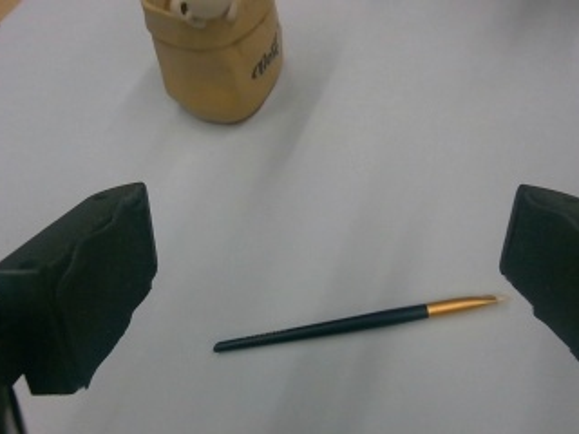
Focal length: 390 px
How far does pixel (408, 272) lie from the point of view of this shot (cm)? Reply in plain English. Looking through the camera, pixel (408, 272) is about 21 centimetres away.
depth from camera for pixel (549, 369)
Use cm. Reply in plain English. The picture puts pixel (549, 369) at a depth of 19 centimetres.
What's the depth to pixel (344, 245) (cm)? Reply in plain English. The depth of pixel (344, 245) is 22 centimetres.
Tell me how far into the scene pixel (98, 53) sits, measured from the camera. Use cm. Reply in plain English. The range from the camera to pixel (98, 53) is 31 centimetres.
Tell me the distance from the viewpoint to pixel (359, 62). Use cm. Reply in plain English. Pixel (359, 62) has a depth from the camera of 28 centimetres.
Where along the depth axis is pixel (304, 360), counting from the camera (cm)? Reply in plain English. The range from the camera to pixel (304, 360) is 20 centimetres.
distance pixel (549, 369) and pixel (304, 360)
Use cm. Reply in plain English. Pixel (549, 369) and pixel (304, 360) sit about 12 centimetres from each other.
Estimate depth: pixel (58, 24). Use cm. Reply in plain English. From where the picture was taken, pixel (58, 24) is about 32 centimetres away.
